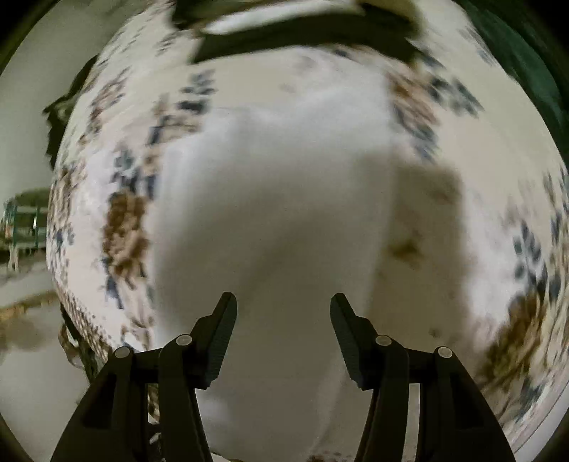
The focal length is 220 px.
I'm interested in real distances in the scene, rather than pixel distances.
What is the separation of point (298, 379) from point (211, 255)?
0.613 feet

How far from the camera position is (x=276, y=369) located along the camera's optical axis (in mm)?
234

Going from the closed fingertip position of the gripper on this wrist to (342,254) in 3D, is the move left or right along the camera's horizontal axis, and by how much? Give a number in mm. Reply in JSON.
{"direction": "right", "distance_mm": 59}

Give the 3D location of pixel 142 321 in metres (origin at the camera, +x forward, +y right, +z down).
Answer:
(0.292, -0.235, 0.134)

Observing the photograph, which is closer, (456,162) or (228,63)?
(456,162)

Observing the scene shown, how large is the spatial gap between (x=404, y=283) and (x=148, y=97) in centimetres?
51.6

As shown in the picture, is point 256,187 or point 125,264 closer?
point 256,187

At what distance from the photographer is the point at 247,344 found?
24.4 centimetres

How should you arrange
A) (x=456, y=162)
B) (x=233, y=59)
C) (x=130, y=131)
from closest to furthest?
(x=456, y=162) → (x=233, y=59) → (x=130, y=131)

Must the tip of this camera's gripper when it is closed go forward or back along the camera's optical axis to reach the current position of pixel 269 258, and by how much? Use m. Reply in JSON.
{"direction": "forward", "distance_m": 0.108}

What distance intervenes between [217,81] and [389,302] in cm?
37.7

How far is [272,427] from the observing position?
0.24m

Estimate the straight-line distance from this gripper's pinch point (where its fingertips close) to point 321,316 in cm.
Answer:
11.0

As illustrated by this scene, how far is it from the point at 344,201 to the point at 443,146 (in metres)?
0.14

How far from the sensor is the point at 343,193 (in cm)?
21.6

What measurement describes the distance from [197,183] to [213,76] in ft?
0.60

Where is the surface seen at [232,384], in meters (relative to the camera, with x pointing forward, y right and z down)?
(0.250, -0.071, 0.200)

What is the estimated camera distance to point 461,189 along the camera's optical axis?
0.17m

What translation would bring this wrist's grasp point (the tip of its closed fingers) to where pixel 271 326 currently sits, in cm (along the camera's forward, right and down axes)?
(10.7, -1.5, 6.0)

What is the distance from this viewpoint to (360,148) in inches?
8.23

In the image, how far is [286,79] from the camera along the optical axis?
0.752ft

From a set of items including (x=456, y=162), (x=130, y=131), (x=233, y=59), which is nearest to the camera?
(x=456, y=162)

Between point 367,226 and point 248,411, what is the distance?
0.981ft

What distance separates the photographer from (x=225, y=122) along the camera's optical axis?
0.25m

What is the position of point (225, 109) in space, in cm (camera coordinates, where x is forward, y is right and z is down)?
(25.3, -8.0, -18.1)

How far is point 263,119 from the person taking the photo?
0.24m
